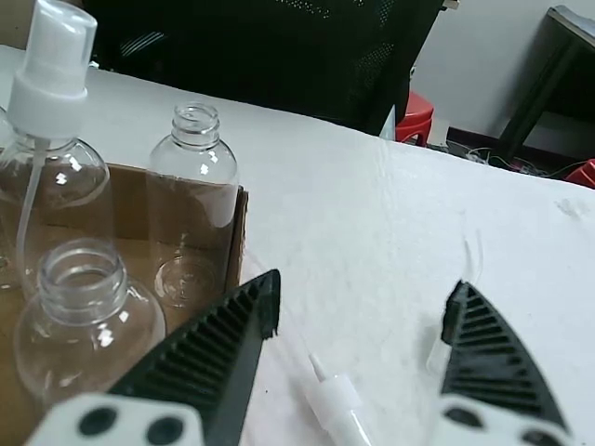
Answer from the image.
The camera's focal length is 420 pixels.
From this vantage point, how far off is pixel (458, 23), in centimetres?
Approx. 162.6 centimetres.
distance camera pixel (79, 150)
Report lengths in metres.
Approx. 0.163 metres.
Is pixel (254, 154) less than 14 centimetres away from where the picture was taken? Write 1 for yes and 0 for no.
0
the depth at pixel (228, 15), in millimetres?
Approx. 470 millimetres.
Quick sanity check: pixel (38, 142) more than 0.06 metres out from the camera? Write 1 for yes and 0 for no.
1
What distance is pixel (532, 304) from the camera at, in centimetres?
Approx. 29.5 centimetres.
